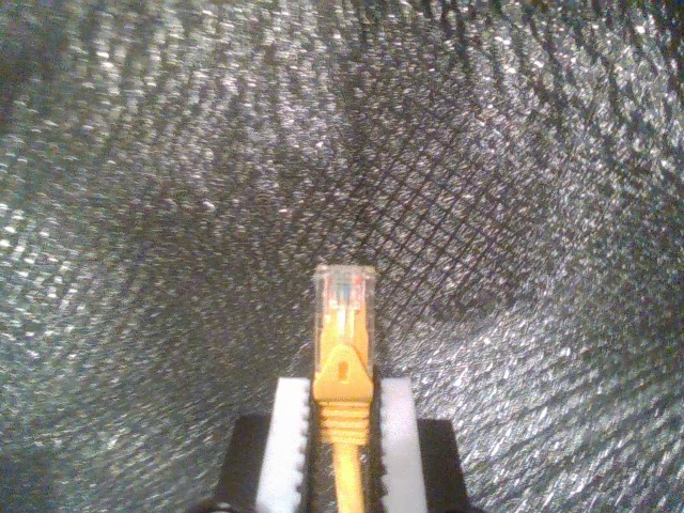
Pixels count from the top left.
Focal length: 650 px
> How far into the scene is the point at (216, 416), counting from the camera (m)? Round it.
~0.36 m
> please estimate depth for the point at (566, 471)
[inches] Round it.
~13 in
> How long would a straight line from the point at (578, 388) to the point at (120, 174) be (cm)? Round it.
~26 cm
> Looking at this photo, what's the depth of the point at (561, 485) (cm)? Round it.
~34 cm
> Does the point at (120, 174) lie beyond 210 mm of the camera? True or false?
True
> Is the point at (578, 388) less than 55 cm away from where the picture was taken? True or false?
True
